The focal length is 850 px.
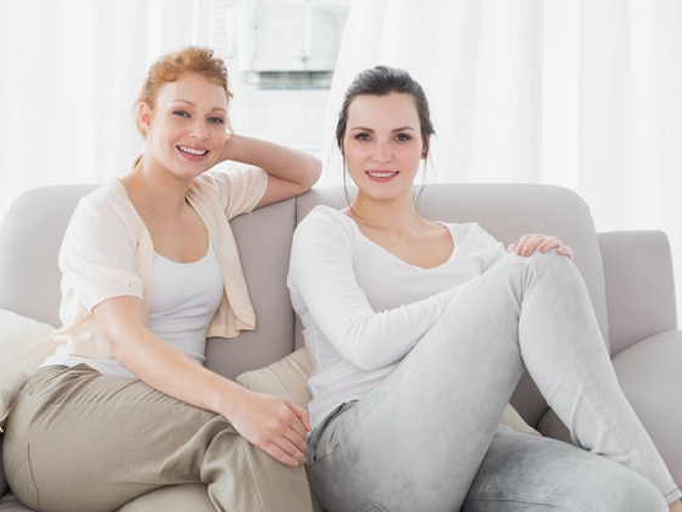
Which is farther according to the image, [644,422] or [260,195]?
[260,195]

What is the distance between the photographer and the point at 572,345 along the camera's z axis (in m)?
1.42

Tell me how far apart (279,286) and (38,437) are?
2.26 ft

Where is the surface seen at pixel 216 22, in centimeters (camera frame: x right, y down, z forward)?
(-45, -83, 303)

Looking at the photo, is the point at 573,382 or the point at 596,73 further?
the point at 596,73

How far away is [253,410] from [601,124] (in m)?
1.85

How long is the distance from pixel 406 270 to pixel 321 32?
1.49 metres

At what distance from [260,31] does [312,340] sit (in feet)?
5.18

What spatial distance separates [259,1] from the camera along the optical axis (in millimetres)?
3019

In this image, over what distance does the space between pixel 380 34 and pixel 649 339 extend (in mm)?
1264

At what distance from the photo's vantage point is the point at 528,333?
55.9 inches

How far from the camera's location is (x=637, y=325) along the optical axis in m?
2.07

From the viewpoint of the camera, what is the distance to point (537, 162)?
277 centimetres

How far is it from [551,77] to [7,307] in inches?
72.5

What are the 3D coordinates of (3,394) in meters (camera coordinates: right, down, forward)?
(-0.63, 0.26, 1.59)

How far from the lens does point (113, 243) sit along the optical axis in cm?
166

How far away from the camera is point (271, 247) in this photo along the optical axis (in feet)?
6.63

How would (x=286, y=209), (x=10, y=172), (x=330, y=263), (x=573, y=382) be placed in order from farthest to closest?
(x=10, y=172), (x=286, y=209), (x=330, y=263), (x=573, y=382)

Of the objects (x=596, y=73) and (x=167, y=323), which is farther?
(x=596, y=73)

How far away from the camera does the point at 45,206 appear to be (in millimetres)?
2040

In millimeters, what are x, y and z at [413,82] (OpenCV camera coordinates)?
(170, -403, 1981)

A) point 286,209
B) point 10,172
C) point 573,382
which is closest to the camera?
point 573,382

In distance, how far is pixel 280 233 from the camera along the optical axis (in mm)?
2044
